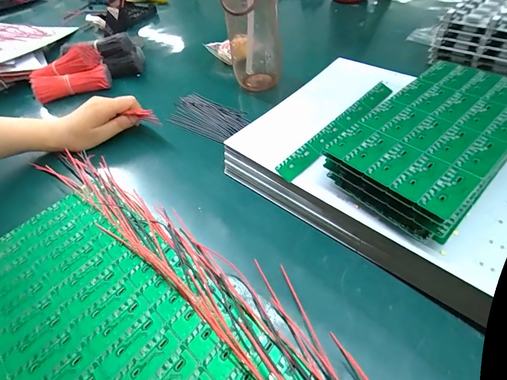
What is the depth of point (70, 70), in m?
0.485
